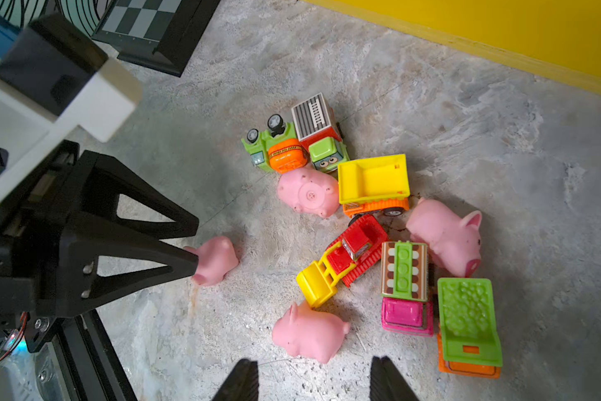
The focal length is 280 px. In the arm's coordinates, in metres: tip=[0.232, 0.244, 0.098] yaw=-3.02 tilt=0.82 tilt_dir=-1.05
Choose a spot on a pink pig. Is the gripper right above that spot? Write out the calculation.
Pink pig: at (310, 332)
Spot straight below the gripper: (367, 337)
Error right in the image: about -0.028 m
Error up in the image: about 0.004 m
Image right, in the arm's axes = (cos(yaw), sin(yaw)) = (cos(-3.02), sin(-3.02)) = (-0.993, -0.121)
Image up, in the arm's axes = (-sin(yaw), cos(yaw)) = (0.121, -0.993)
Move = error right * image right + error up * image up = -0.028 * (-0.993, -0.121) + 0.004 * (0.121, -0.993) = (0.028, -0.001) m
Target = tip + move = (0.232, 0.244) + (0.028, -0.001) = (0.260, 0.243) m
Length of the move = sqrt(0.028^2 + (-0.001)^2) = 0.028 m
Lined up (within 0.02 m)? 0.028 >= 0.02, so no
